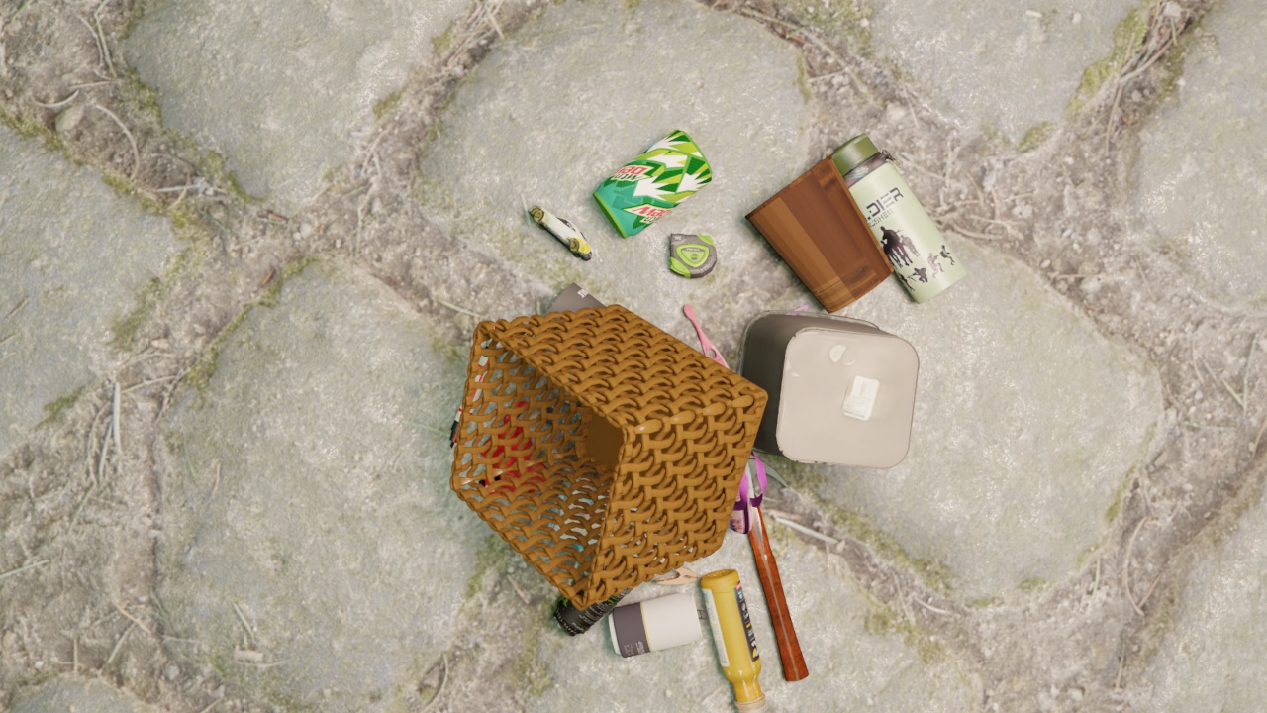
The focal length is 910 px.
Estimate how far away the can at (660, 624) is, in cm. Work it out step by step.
Edges: (609, 634), (699, 614)
Real size across the line of sight ~ 12.0 cm
Size in pixels = sqrt((699 - 609)**2 + (634 - 614)**2) = 92 px
Distance from the camera = focal length * real size / size in pixels = 910 * 12.0 / 92 = 118.7 cm
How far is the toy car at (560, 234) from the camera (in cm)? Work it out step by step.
Edges: (533, 207), (592, 256)
Real size across the line of sight ~ 10.3 cm
Size in pixels = sqrt((592 - 533)**2 + (256 - 207)**2) = 77 px
Distance from the camera = focal length * real size / size in pixels = 910 * 10.3 / 77 = 121.7 cm
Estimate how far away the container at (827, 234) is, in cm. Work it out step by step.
Edges: (785, 186), (865, 294)
Real size across the line of sight ~ 17.5 cm
Size in pixels = sqrt((865 - 785)**2 + (294 - 186)**2) = 134 px
Distance from the camera = focal length * real size / size in pixels = 910 * 17.5 / 134 = 118.8 cm
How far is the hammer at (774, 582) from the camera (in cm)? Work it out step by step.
Edges: (750, 509), (799, 681)
Real size across the line of sight ~ 23.8 cm
Size in pixels = sqrt((799 - 750)**2 + (681 - 509)**2) = 179 px
Distance from the camera = focal length * real size / size in pixels = 910 * 23.8 / 179 = 121.0 cm
